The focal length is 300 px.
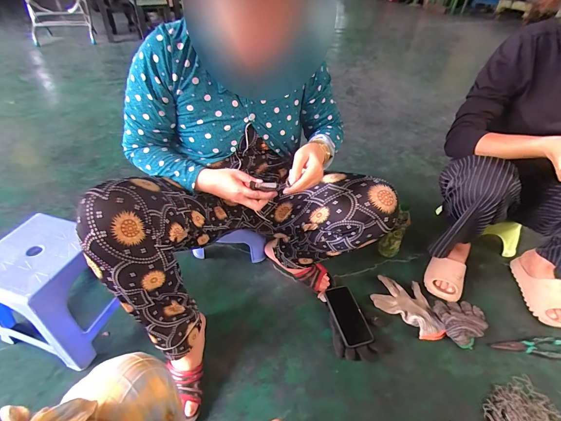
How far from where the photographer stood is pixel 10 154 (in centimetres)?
143.7

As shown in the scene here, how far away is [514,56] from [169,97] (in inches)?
30.90

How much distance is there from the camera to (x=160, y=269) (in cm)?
53.4

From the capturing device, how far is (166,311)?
601 mm

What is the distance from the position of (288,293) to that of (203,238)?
346mm

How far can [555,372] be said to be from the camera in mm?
763

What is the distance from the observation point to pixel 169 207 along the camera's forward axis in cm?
56.7

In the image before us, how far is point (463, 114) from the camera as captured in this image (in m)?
0.769

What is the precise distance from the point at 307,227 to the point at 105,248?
43.4 cm

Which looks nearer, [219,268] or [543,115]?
[543,115]

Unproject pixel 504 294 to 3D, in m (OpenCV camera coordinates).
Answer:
(0.705, 0.263, 0.939)

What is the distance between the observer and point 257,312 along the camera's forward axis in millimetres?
865

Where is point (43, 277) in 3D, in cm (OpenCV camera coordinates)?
(-49.2, 14.0, 62.0)

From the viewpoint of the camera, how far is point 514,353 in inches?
31.16

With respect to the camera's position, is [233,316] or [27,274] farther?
[233,316]

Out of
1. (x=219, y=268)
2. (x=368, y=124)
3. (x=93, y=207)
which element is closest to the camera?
(x=93, y=207)

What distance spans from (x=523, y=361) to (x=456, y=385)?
20.9cm

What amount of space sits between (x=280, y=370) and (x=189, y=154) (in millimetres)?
584

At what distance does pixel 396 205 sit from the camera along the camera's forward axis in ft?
2.130

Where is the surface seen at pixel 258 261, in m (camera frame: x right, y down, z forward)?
(-0.072, 0.171, 0.992)

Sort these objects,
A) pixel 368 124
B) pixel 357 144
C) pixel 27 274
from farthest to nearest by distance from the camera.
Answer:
pixel 368 124 > pixel 357 144 > pixel 27 274

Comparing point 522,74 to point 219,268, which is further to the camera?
point 219,268

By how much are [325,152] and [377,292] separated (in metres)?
0.498
